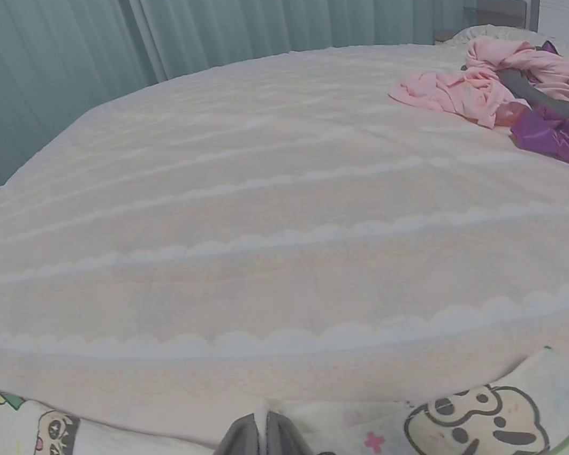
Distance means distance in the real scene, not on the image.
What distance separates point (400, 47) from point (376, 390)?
1102mm

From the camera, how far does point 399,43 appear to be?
1.270 m

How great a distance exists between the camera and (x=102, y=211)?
262 mm

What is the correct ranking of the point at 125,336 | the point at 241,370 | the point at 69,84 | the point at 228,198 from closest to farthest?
1. the point at 241,370
2. the point at 125,336
3. the point at 228,198
4. the point at 69,84

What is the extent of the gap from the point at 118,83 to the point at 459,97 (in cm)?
154.4

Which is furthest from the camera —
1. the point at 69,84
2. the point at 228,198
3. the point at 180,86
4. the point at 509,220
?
the point at 69,84

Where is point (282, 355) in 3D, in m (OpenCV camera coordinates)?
(0.000, 0.060, 0.122)

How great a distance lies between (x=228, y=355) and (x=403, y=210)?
15.2cm

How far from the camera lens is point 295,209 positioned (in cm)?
21.0

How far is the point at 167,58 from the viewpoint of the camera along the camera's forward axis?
1.197 metres

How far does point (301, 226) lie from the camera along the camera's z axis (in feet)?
0.639

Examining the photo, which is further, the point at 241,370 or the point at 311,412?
the point at 241,370

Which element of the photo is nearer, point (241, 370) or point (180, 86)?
point (241, 370)

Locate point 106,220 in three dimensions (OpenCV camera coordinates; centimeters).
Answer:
(-17.6, -1.2, 24.6)

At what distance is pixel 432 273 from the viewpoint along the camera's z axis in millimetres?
150

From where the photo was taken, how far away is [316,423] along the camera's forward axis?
3.65 inches

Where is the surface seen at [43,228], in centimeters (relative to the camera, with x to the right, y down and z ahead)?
(-29.0, -1.0, 26.5)

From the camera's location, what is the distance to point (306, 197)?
22.1 cm

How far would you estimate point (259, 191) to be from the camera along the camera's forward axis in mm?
236

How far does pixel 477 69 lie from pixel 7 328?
2.156 feet

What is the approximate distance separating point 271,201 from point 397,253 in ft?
0.345

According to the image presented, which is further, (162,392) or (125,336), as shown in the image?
(125,336)

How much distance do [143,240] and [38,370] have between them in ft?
0.412
